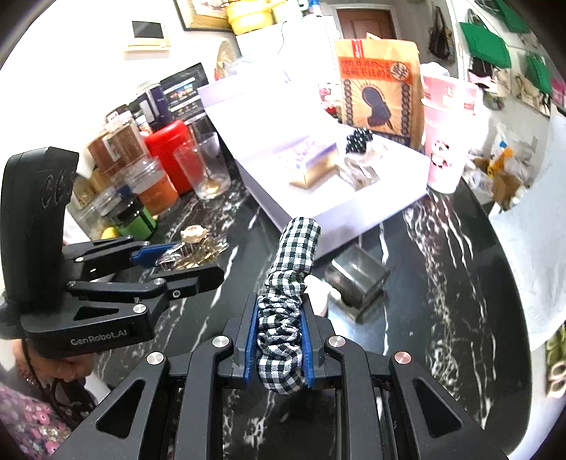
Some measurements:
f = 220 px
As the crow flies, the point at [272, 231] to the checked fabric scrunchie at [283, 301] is 19.3 centimeters.
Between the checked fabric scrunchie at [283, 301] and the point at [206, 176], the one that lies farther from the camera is the point at [206, 176].
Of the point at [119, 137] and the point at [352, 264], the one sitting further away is the point at [119, 137].
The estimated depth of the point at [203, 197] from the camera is 39.1 centimeters.
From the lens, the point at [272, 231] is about 29.0 centimeters away.
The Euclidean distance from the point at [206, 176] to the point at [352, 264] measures 29.6 centimeters.
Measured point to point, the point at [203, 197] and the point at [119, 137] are 21.5 centimeters apart.
